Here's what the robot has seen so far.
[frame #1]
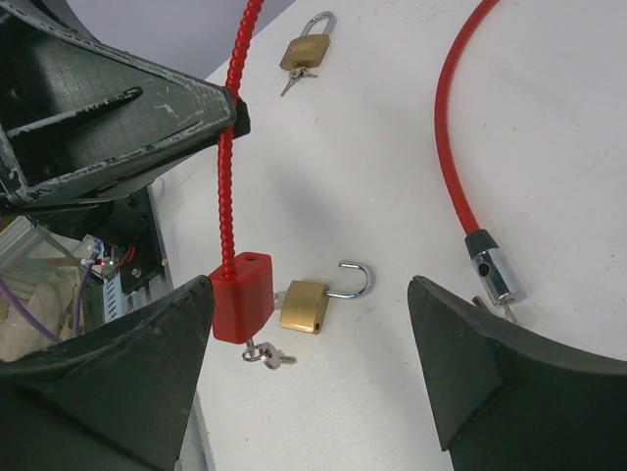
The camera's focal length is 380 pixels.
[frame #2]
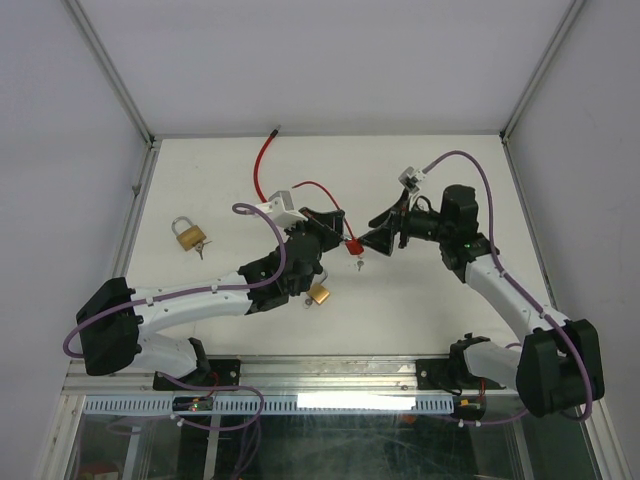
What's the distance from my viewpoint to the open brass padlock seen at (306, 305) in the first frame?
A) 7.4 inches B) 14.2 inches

B)

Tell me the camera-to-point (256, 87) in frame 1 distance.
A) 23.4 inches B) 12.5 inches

A)

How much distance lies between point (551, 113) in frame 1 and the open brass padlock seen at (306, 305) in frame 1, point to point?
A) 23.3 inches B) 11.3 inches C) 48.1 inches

B)

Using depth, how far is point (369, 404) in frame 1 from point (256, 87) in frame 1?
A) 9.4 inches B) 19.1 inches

B)

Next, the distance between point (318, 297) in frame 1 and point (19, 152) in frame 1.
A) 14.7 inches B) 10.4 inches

B)

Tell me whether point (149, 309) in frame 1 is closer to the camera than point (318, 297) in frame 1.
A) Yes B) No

A)

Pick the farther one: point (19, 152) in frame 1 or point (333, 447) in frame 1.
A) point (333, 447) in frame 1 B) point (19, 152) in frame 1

A)

